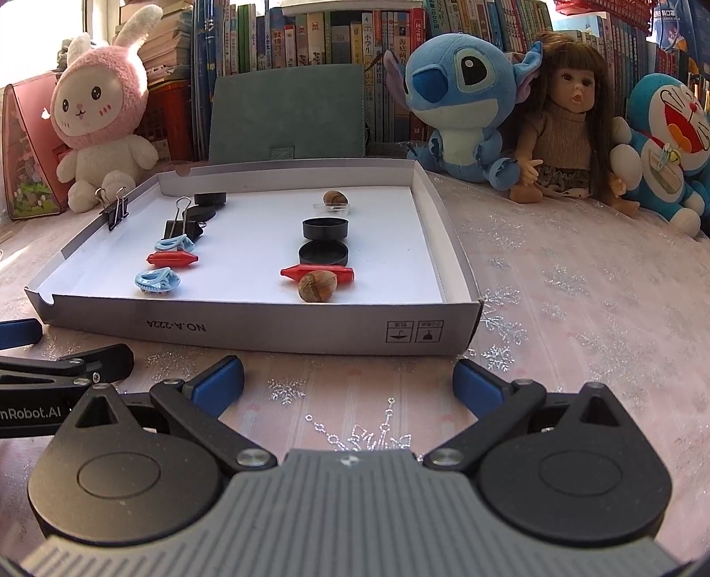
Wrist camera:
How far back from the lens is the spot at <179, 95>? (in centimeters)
40.4 cm
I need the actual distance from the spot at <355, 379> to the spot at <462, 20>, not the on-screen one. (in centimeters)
54.3 cm
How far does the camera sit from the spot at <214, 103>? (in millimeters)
397 mm
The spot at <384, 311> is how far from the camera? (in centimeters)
14.6 cm
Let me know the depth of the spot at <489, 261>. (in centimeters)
23.7 cm
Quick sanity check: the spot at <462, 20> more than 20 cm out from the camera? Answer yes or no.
yes
